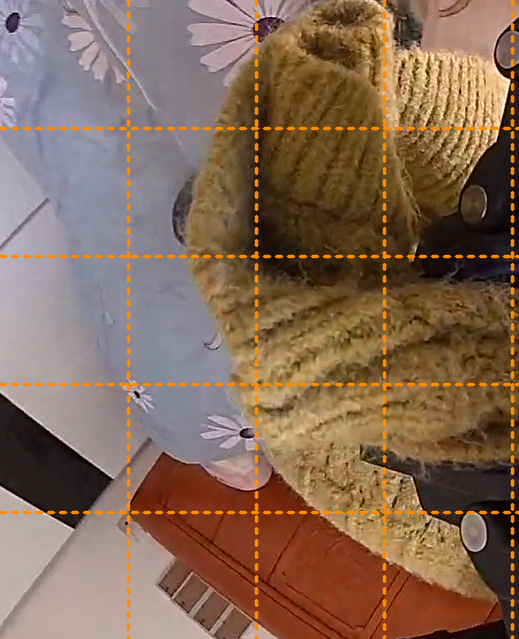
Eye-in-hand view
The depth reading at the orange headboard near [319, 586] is 5 ft.
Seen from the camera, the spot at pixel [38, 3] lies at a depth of 2 ft.
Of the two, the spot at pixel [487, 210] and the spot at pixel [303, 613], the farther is the spot at pixel [303, 613].
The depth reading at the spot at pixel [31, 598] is 7 ft.
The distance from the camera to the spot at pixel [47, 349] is 6 ft.
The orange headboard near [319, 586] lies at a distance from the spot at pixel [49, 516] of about 4 ft.
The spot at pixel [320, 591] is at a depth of 5 ft.
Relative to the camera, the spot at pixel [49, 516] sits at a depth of 7 ft.
